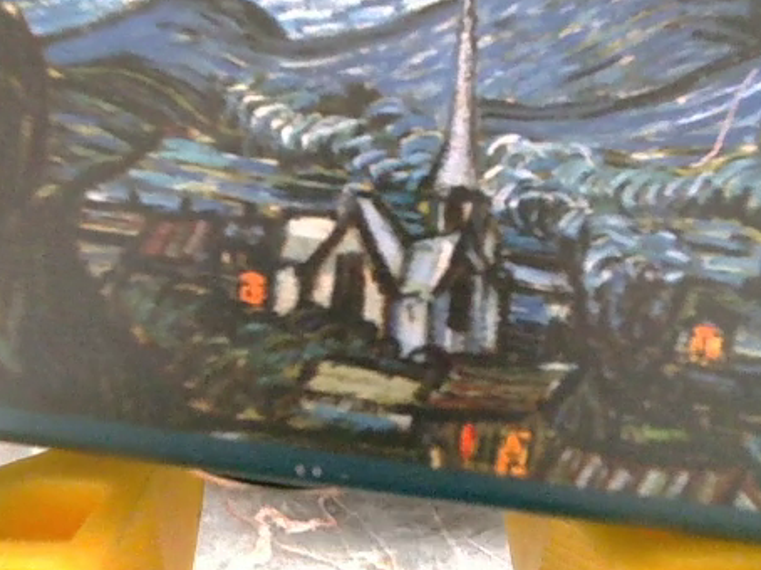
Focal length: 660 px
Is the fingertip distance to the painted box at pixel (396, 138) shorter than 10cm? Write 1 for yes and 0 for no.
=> 1
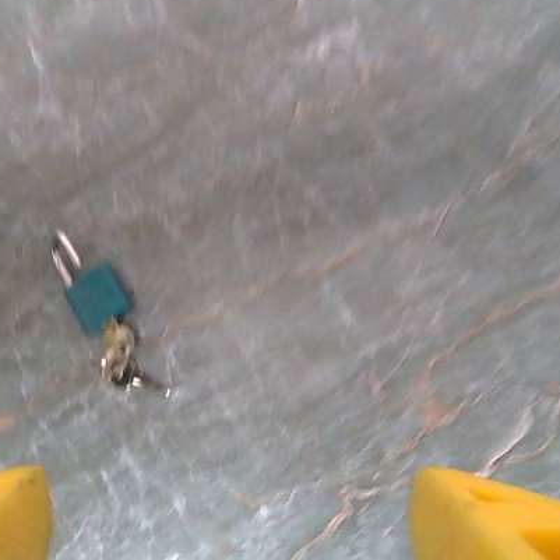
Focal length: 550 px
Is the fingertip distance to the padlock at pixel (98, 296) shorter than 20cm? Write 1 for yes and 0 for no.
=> 1
